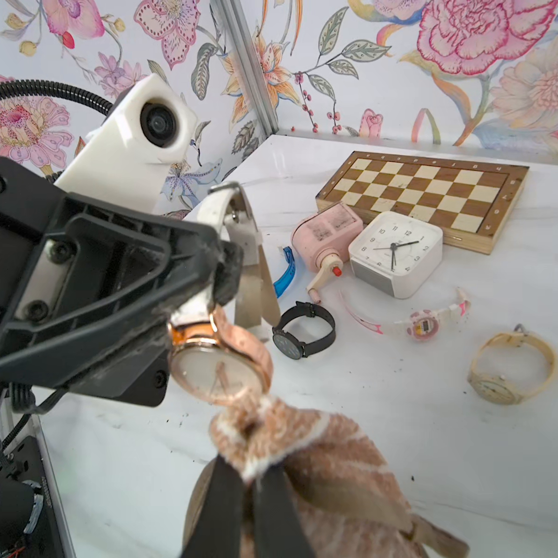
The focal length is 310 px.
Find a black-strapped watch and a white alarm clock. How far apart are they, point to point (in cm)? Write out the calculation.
Black-strapped watch: at (296, 349), depth ≈ 36.2 cm
White alarm clock: at (395, 250), depth ≈ 37.8 cm
Difference in the image plane ≈ 16.3 cm
Depth difference = 37.8 − 36.2 = 1.6 cm
Straight-line distance = √(difference in the image plane² + depth difference²) = √(16.3² + 1.6²) = 16.4 cm
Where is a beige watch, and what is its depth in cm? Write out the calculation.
Location: (494, 388)
Edges: (477, 394), (546, 342)
Apparent span = √((546 − 477)² + (394 − 342)²) = 86 px
Physical span ≈ 7.9 cm
Depth = focal length × physical span ÷ apparent span = 310 × 7.9 ÷ 86 = 28.5 cm
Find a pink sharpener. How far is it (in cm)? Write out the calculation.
Location: (324, 235)
Edges: (296, 227), (343, 263)
Apparent span = √((343 − 296)² + (263 − 227)²) = 59 px
Physical span ≈ 7.9 cm
Depth = focal length × physical span ÷ apparent span = 310 × 7.9 ÷ 59 = 41.5 cm
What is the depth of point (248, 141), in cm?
82.5
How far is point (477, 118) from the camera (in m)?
0.484
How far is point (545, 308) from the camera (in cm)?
31.0
